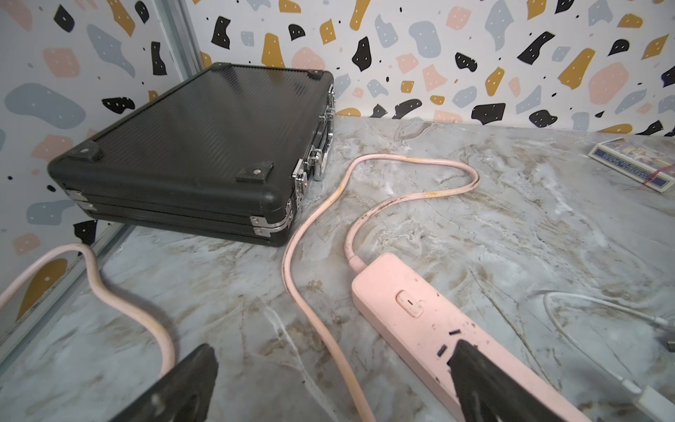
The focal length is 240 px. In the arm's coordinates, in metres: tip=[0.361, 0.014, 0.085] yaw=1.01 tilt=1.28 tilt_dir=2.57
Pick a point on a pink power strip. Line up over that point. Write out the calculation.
Pink power strip: pixel (416, 318)
Spot straight below the gripper: (329, 399)
Error right in the image ≈ 0.055 m
Error up in the image ≈ 0.035 m
Image right, in the arm's axes = (cos(yaw), sin(yaw)) = (cos(1.01), sin(1.01)) = (0.532, 0.847)
Image up, in the arm's axes = (-sin(yaw), cos(yaw)) = (-0.847, 0.532)
Move = error right · image right + error up · image up = 0.055 · (0.532, 0.847) + 0.035 · (-0.847, 0.532) = (0.000, 0.065) m
Target = tip + move = (0.361, 0.014) + (0.000, 0.065) = (0.361, 0.079) m
Distance to move = √(0.000² + 0.065²) = 0.065 m
Lined up already (within 0.02 m)? 0.065 ≥ 0.02, so no
